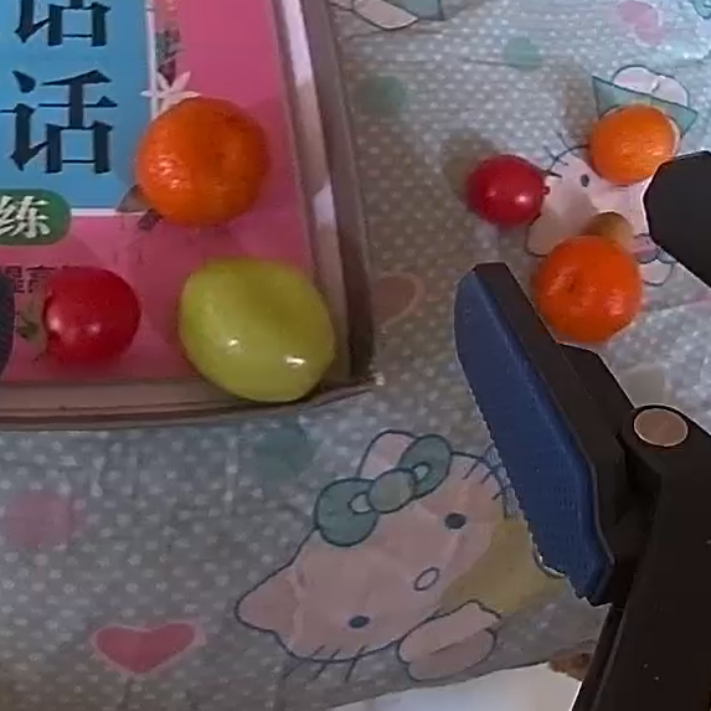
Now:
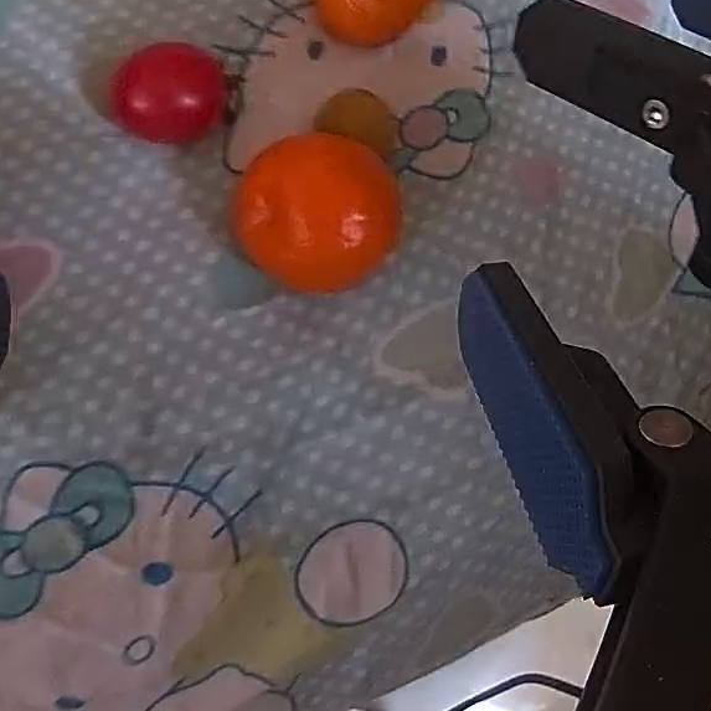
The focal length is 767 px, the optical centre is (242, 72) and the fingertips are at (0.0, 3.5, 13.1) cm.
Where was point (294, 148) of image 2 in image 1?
[584, 244]
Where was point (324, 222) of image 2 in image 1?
[601, 295]
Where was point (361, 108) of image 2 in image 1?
[617, 226]
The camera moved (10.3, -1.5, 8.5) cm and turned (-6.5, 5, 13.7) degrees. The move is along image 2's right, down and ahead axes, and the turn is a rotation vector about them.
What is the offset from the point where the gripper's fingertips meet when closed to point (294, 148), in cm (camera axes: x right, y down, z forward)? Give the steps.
In image 1: (584, 244)
Lens distortion: too large to triangulate
Depth ≈ 19.6 cm
Right of the camera = (x − centre x) × depth ÷ focal length = (294 − 242) × 19.6 ÷ 767 = 1.3 cm
Down from the camera = (y − centre y) × depth ÷ focal length = (148 − 72) × 19.6 ÷ 767 = 1.9 cm
From the fingertips = (right, down, depth) − fingertips = (1.3, 1.9, 19.6) − (0.0, 3.5, 13.1) = (1.3, -1.6, 6.5) cm
Between the fingers? no
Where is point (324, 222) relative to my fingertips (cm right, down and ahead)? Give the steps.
In image 1: (601, 295)
Lens distortion: too large to triangulate
Depth ≈ 18.5 cm
Right of the camera = (x − centre x) × depth ÷ focal length = (324 − 242) × 18.5 ÷ 767 = 2.0 cm
Down from the camera = (y − centre y) × depth ÷ focal length = (222 − 72) × 18.5 ÷ 767 = 3.6 cm
From the fingertips = (right, down, depth) − fingertips = (2.0, 3.6, 18.5) − (0.0, 3.5, 13.1) = (2.0, 0.1, 5.4) cm
Between the fingers? no
